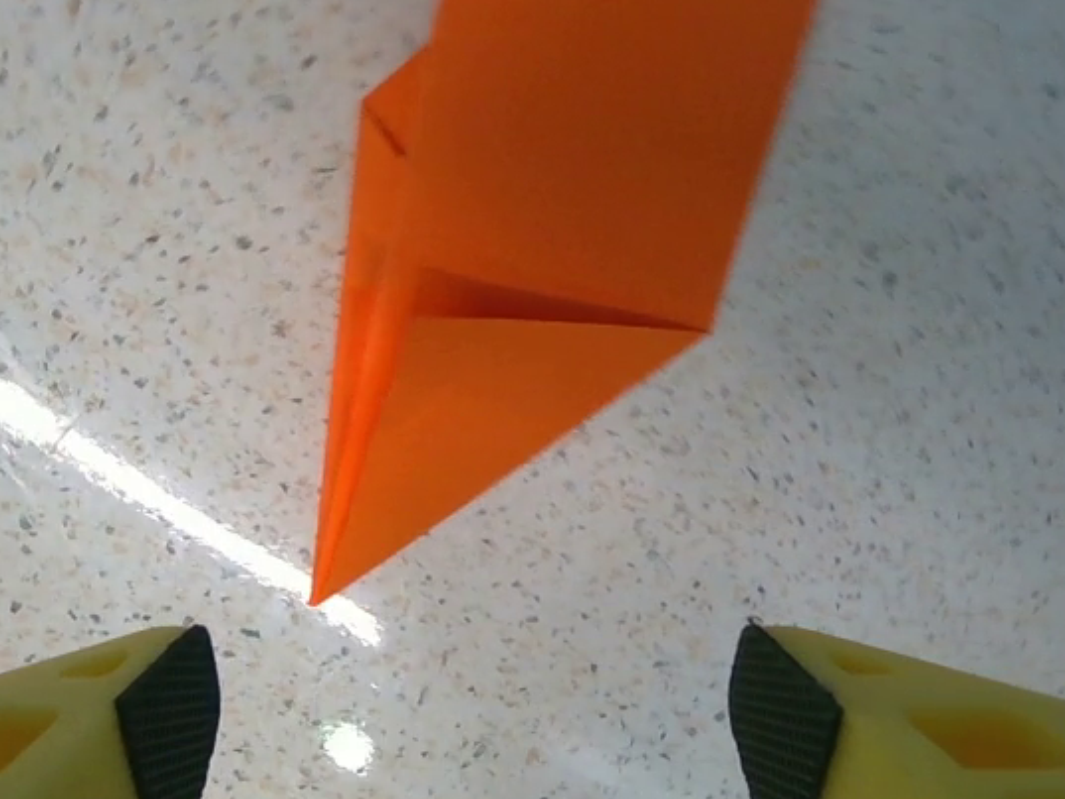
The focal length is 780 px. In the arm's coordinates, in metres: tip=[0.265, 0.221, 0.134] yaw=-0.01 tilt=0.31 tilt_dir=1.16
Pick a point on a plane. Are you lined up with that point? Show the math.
Plane: at (538, 250)
Spot straight below the gripper: (419, 443)
Gap right in the picture: about 0.033 m
Gap up in the picture: about 0.048 m
Picture right, in the arm's axes = (cos(yaw), sin(yaw)) = (cos(-0.01), sin(-0.01)) = (1.000, -0.010)
Picture up, in the arm's axes = (-sin(yaw), cos(yaw)) = (0.010, 1.000)
Move = gap right * picture right + gap up * picture up = 0.033 * (1.000, -0.010) + 0.048 * (0.010, 1.000) = (0.033, 0.048) m
New position = tip + move = (0.265, 0.221) + (0.033, 0.048) = (0.298, 0.269) m
Distance to move = sqrt(0.033^2 + 0.048^2) = 0.058 m
Lined up (within 0.02 m)? 0.058 >= 0.02, so no
